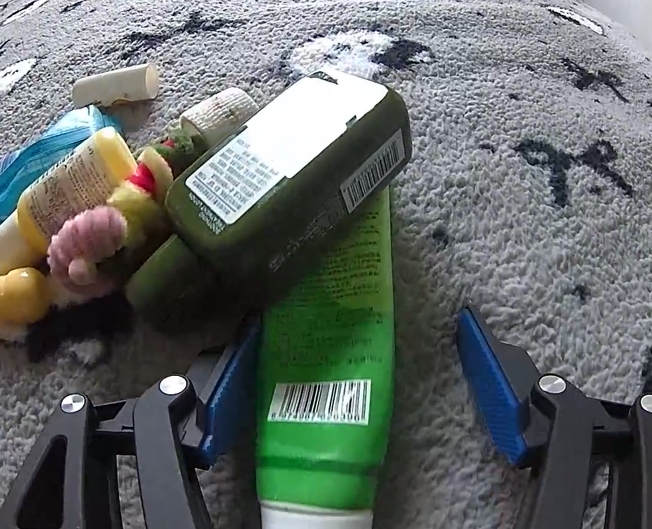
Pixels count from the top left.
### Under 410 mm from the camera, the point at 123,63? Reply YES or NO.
YES

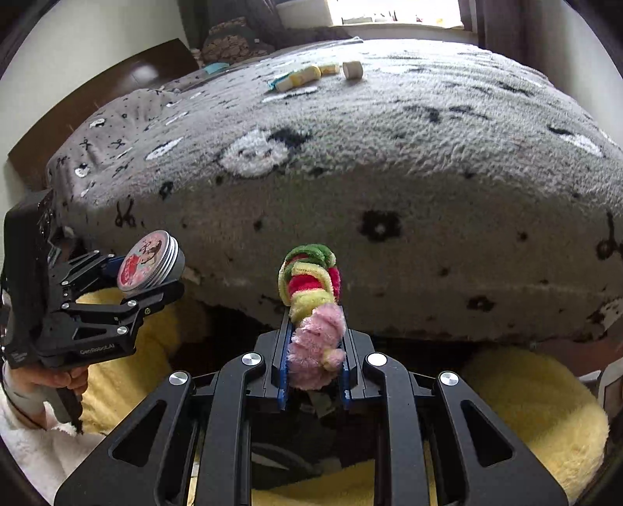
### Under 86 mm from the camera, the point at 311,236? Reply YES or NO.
NO

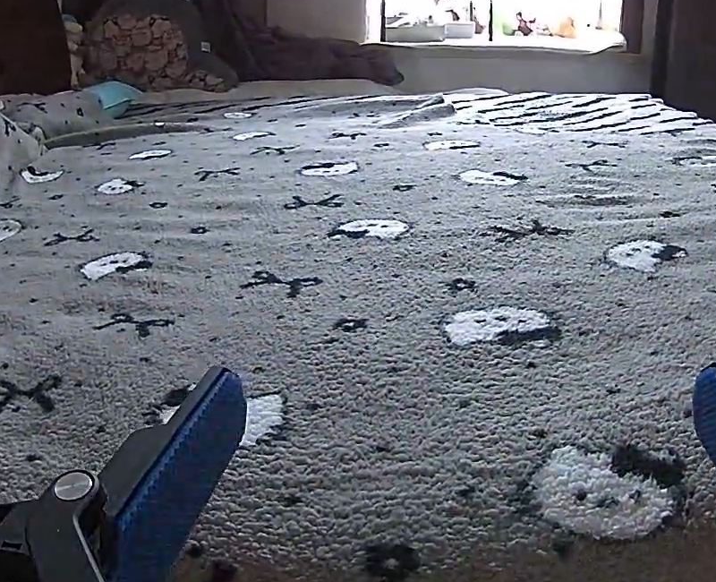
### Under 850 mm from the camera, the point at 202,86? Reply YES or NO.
NO

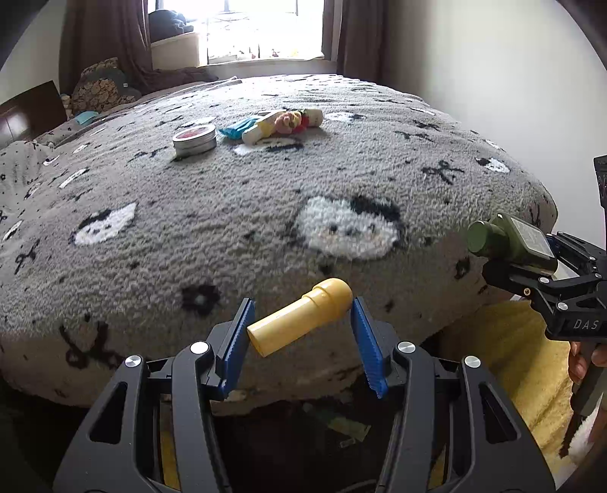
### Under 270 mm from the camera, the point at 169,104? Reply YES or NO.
NO

